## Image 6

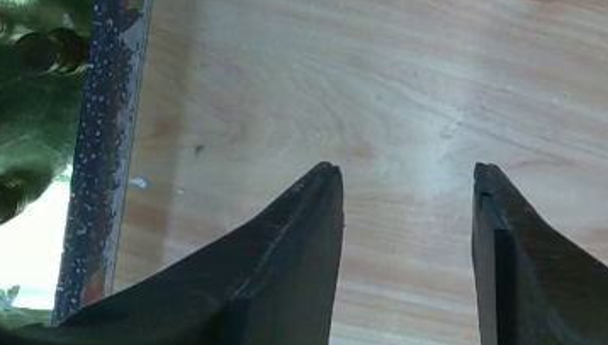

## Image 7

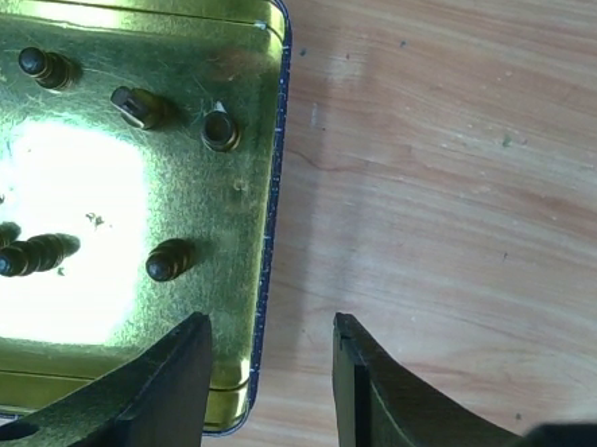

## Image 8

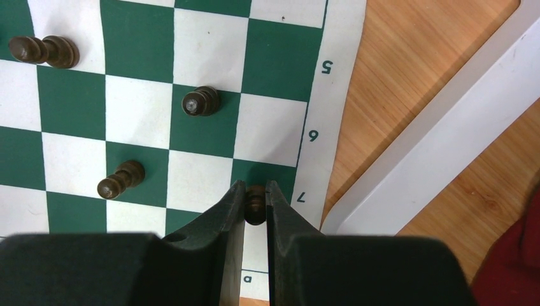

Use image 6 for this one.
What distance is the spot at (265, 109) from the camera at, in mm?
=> Looks like 287mm.
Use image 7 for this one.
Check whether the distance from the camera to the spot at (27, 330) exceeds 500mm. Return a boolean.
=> False
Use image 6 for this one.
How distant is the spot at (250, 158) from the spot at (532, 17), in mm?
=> It comes to 124mm.
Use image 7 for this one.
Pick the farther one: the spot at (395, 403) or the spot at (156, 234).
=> The spot at (156, 234), I'd say.
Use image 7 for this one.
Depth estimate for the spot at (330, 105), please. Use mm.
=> I'd say 270mm.
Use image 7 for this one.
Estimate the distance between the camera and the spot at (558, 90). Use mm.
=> Around 275mm.
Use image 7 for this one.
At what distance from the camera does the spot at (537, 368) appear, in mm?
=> 284mm, roughly.
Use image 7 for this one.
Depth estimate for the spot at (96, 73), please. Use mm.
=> Around 261mm.
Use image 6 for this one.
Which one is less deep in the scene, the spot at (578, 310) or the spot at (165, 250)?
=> The spot at (578, 310), I think.
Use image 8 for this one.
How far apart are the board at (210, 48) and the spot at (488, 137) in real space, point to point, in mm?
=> Estimated: 144mm.
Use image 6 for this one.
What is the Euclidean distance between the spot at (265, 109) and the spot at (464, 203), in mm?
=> I get 87mm.
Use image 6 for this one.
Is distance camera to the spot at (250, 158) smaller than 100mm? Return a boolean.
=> False
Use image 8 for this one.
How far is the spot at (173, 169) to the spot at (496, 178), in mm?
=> Somewhere around 188mm.
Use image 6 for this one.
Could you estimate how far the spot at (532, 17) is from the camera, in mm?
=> Somewhere near 275mm.
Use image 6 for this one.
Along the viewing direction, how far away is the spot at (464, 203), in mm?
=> 290mm or so.
